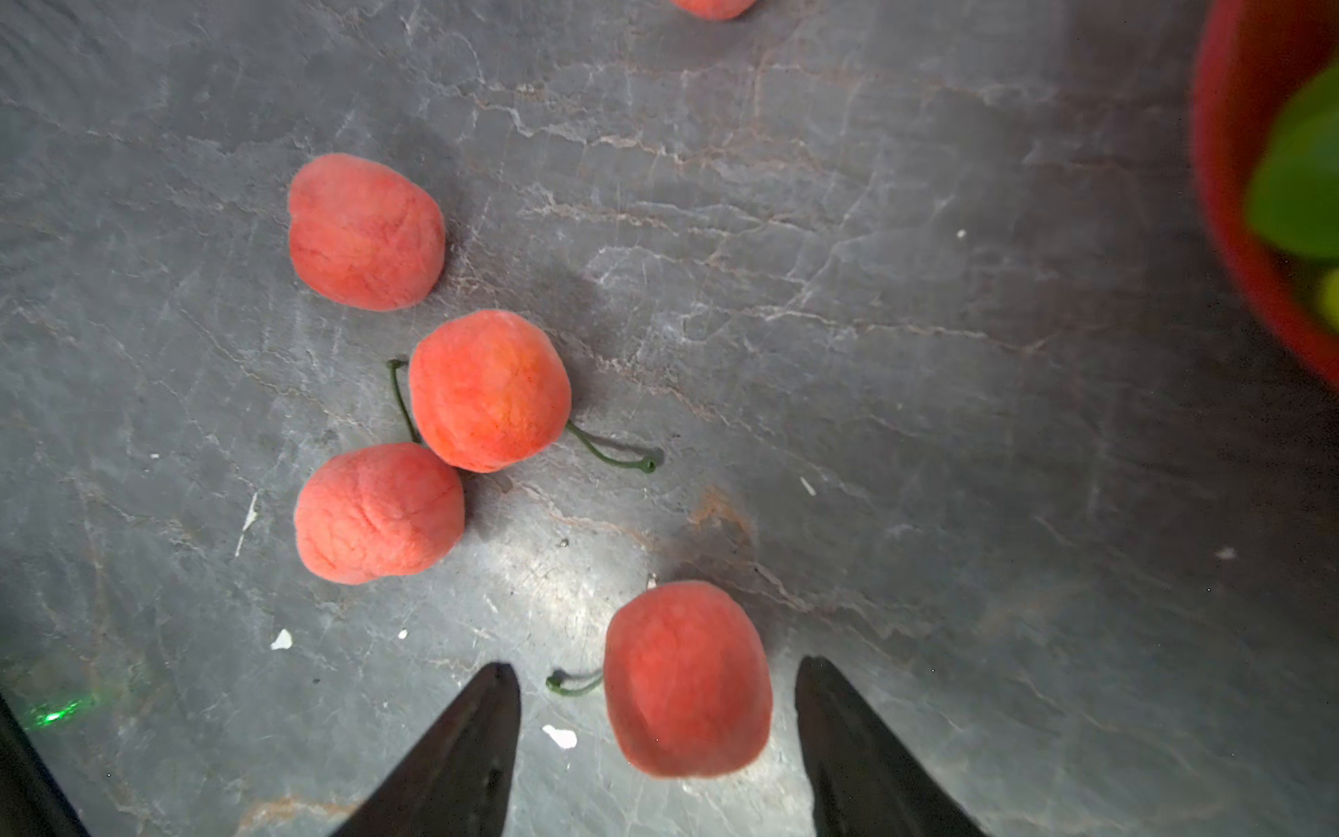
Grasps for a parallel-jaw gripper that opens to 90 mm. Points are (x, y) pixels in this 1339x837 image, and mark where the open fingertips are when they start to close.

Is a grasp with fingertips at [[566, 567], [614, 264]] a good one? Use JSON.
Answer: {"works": false, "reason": "slips"}

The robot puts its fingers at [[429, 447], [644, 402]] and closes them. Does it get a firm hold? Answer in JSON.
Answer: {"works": true}

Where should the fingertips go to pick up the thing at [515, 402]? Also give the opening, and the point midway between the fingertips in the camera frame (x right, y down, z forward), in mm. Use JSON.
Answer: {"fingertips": [[514, 507], [539, 286]], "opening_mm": 63, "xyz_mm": [-38, -5, 142]}

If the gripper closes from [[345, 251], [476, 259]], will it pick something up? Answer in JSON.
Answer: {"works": true}

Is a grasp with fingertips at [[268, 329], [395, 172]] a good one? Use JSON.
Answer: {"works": false, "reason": "slips"}

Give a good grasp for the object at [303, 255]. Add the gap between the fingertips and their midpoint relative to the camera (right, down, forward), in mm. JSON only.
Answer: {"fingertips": [[379, 377], [417, 130]], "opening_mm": 78, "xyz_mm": [-85, -50, 156]}

